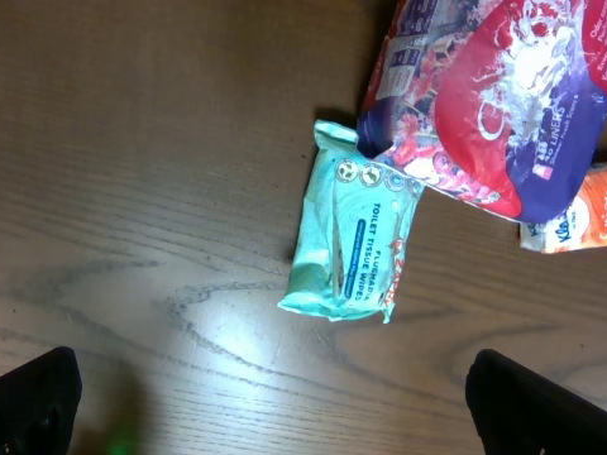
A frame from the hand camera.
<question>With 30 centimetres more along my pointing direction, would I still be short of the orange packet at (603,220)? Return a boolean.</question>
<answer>False</answer>
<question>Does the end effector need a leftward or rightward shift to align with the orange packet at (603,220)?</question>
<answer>Right.</answer>
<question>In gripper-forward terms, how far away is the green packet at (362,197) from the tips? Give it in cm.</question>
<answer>16 centimetres.</answer>
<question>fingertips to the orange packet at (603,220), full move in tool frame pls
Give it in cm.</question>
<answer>Right by 21 centimetres / down by 4 centimetres / forward by 17 centimetres.</answer>
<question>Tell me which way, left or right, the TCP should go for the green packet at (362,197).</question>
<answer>Right.</answer>
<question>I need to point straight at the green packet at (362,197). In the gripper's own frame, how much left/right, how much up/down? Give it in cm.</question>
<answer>Right by 5 centimetres / down by 2 centimetres.</answer>
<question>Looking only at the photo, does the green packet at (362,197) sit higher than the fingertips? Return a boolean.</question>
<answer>True.</answer>
